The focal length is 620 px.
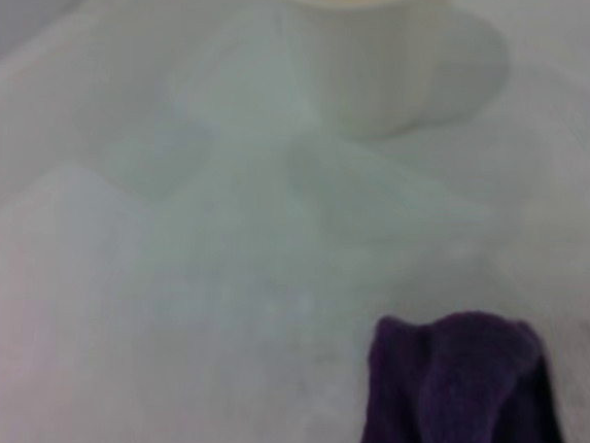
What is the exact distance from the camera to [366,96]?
0.255 m

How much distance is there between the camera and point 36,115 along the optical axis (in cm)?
32.2

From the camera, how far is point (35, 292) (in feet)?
0.873

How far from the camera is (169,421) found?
228 mm

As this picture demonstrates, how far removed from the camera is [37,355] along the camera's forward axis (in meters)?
0.250

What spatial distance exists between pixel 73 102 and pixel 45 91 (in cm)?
2.0

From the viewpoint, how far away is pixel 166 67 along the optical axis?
1.071 ft

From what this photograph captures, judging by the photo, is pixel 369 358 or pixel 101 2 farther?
pixel 101 2

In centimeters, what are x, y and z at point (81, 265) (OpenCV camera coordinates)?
(-9.2, 1.9, 27.0)

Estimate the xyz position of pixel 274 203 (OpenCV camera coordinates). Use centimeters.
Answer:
(-0.9, -0.8, 27.2)

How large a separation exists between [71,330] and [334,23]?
158mm

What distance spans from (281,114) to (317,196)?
0.051 meters

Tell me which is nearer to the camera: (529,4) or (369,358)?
(369,358)

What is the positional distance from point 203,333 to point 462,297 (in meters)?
0.101

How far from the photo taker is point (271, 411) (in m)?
0.224

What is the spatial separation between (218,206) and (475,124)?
0.391ft

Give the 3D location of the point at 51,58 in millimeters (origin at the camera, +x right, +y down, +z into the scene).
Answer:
(-133, -89, 344)

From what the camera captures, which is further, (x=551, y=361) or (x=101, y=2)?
(x=101, y=2)

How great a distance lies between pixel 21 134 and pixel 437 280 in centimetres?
21.8

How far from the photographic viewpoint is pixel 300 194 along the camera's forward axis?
0.893 feet

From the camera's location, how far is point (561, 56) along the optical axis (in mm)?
292
